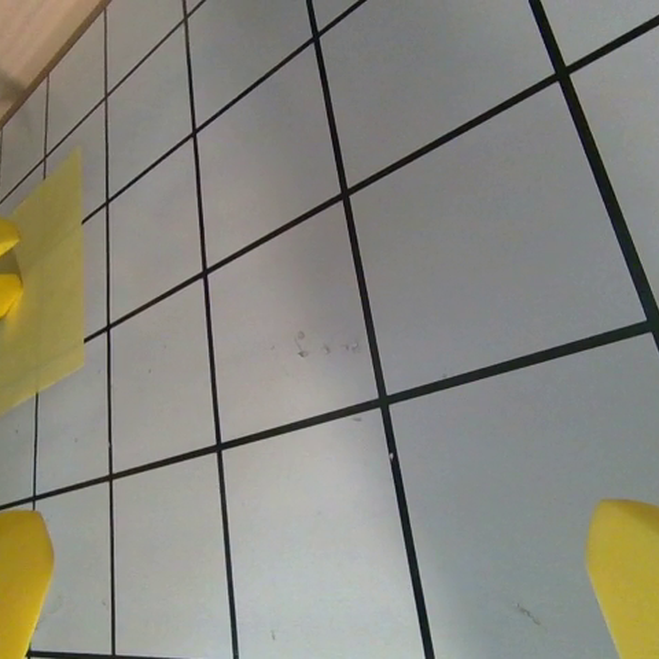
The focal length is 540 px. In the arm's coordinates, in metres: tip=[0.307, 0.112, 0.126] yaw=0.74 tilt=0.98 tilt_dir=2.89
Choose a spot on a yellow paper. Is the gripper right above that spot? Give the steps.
Yellow paper: pixel (33, 346)
Where the gripper would land: (536, 518)
Offset right in the picture: about -0.371 m
Offset up in the picture: about 0.130 m
Picture right, in the arm's axes = (cos(yaw), sin(yaw)) = (cos(0.74), sin(0.74)) = (0.738, 0.674)
Picture up, in the arm's axes = (-sin(yaw), cos(yaw)) = (-0.674, 0.738)
Move = offset right * picture right + offset up * picture up = -0.371 * (0.738, 0.674) + 0.130 * (-0.674, 0.738) = (-0.361, -0.154) m
Goal = tip + move = (0.307, 0.112) + (-0.361, -0.154) = (-0.054, -0.042) m
Distance to move = sqrt((-0.361)^2 + (-0.154)^2) = 0.392 m
Lined up (within 0.02 m)? 0.392 >= 0.02, so no
